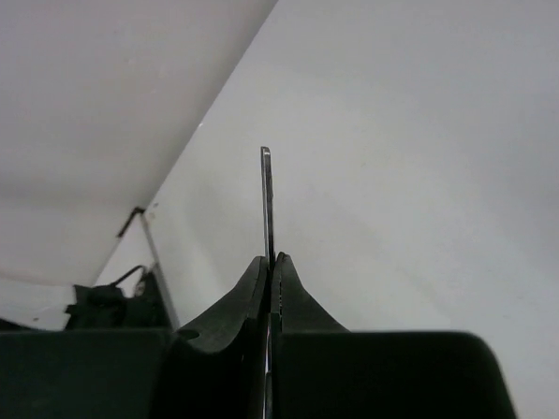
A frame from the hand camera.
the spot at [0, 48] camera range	24.3 in
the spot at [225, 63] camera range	30.5 in
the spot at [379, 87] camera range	17.7 in
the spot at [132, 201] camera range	33.2 in
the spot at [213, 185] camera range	25.8 in
